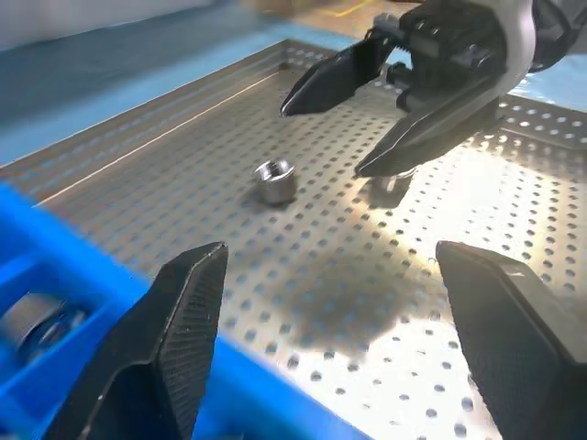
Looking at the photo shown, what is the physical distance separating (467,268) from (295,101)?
14.4 centimetres

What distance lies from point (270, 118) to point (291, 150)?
0.231 ft

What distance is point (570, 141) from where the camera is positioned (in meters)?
0.380

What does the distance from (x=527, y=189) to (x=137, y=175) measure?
0.356m

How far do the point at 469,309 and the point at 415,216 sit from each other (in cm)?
21.3

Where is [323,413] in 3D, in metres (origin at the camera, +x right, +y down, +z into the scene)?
(0.011, 0.070, 0.131)

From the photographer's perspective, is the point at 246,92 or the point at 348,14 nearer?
the point at 246,92

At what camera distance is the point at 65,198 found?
0.976 ft

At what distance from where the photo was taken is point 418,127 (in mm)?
160

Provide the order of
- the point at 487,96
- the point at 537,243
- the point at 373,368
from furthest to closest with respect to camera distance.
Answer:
the point at 537,243, the point at 373,368, the point at 487,96

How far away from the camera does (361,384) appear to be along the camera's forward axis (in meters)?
0.193

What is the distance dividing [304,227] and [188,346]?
8.23 inches

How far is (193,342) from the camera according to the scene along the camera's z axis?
77 mm

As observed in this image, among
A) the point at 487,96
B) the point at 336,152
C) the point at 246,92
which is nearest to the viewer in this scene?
the point at 487,96

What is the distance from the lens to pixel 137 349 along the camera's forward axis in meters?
0.062

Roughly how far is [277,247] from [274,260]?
13 mm

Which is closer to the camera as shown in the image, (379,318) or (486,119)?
(486,119)

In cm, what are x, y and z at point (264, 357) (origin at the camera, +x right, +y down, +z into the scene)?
(-1.6, 7.5, 20.3)

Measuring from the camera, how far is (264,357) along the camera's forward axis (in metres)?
0.202

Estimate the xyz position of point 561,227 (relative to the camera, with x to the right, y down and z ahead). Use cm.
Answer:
(21.9, 0.3, 28.8)

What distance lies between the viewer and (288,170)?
291 mm

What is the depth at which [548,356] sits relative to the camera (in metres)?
0.062

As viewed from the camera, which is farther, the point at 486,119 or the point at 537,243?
the point at 537,243
